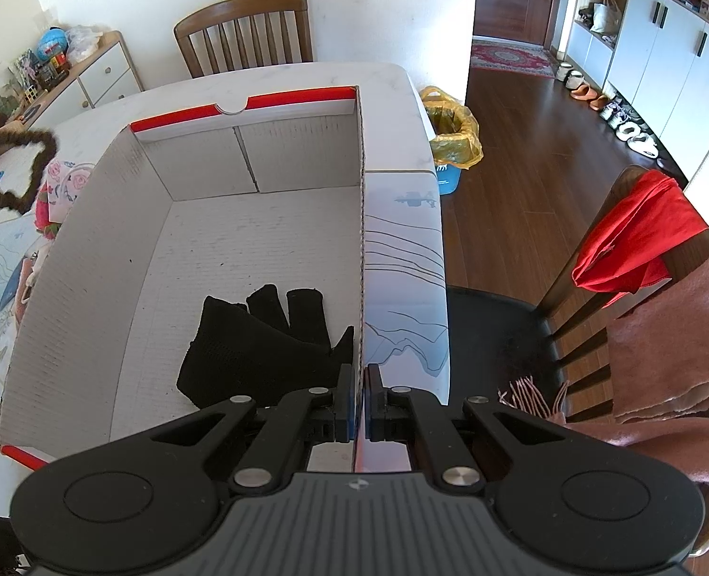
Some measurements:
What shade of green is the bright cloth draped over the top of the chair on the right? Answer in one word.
Red
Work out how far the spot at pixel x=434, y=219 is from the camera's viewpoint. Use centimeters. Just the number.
29
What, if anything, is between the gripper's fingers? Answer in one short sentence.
The side wall of the open cardboard box is between the fingers.
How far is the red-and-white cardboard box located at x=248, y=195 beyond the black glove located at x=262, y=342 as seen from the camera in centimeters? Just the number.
10
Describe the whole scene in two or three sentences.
An open cardboard box with a black fabric item inside sits on a light-coloured table, with a black gripper at its side. Chairs stand around the table, and the one on the right has cloths draped over it. Behind it, a dark wood floor leads past a lined bin and a row of shoes beside white cabinets toward a door.
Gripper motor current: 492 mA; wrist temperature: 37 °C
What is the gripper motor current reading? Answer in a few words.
492 mA
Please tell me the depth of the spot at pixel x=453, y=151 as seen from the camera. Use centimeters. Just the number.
107
